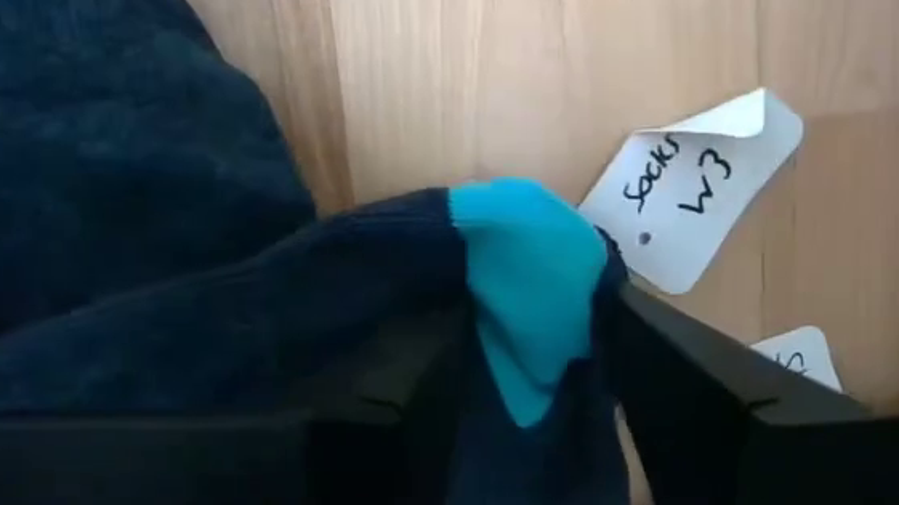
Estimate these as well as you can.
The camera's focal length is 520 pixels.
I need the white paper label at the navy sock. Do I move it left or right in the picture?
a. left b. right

a

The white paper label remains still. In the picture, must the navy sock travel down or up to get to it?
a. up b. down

a

